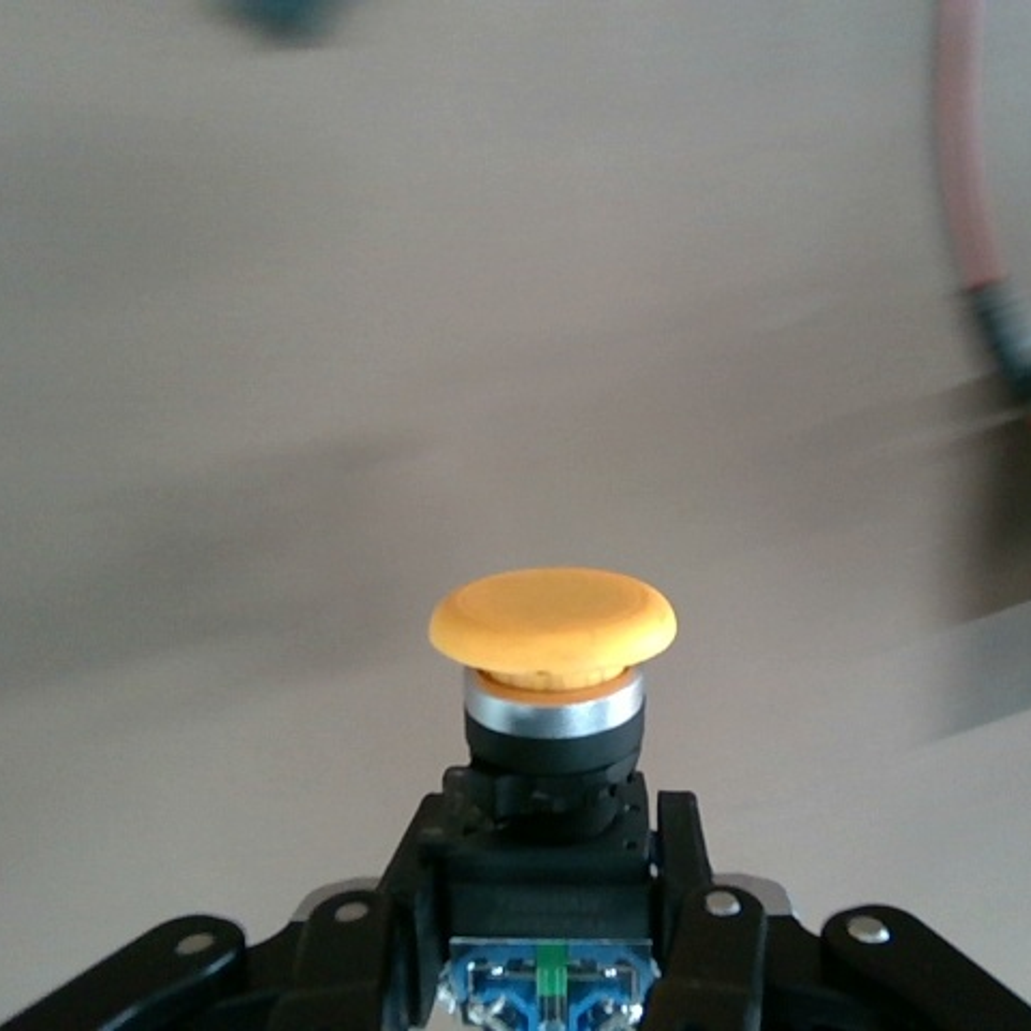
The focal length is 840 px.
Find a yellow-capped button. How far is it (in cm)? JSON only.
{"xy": [565, 628], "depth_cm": 12.8}
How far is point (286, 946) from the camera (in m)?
0.117
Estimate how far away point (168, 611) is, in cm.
25.1
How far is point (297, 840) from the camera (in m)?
0.311
